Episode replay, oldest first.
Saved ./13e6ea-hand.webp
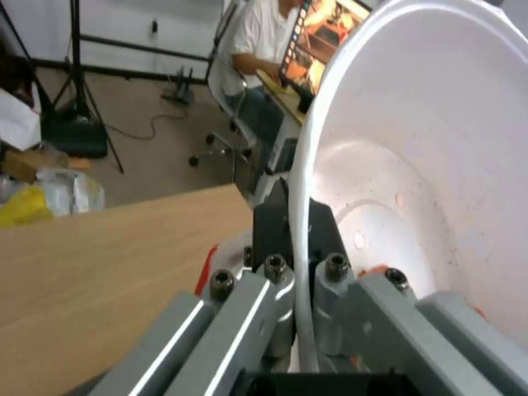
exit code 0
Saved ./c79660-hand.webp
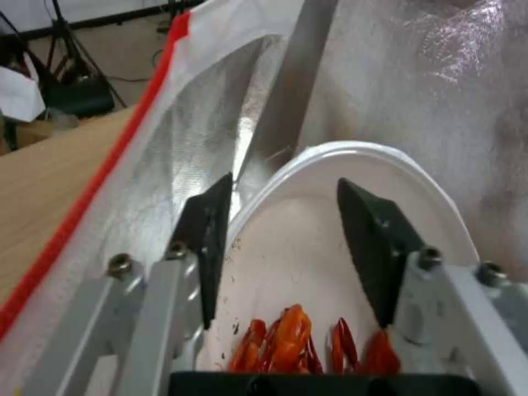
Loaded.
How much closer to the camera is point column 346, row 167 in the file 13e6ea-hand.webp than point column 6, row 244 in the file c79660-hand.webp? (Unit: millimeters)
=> 138mm
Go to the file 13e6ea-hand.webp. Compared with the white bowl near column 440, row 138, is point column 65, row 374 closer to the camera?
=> nope
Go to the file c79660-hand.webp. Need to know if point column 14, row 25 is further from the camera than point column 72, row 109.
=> yep
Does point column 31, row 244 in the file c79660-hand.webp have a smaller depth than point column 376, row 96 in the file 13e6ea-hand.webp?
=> nope
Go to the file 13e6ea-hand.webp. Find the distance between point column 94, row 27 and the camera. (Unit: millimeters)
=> around 2264mm
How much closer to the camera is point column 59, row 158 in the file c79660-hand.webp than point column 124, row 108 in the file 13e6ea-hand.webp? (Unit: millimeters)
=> 1890mm
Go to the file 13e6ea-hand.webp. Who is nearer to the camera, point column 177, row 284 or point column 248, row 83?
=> point column 177, row 284
